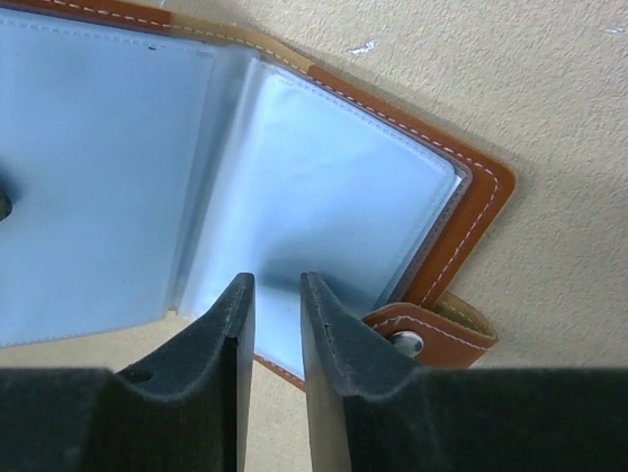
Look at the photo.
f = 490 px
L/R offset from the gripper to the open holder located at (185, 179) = 3 cm to the left
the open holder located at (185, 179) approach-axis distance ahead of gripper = 2 cm
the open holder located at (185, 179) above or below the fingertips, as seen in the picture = above
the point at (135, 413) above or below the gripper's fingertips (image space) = below
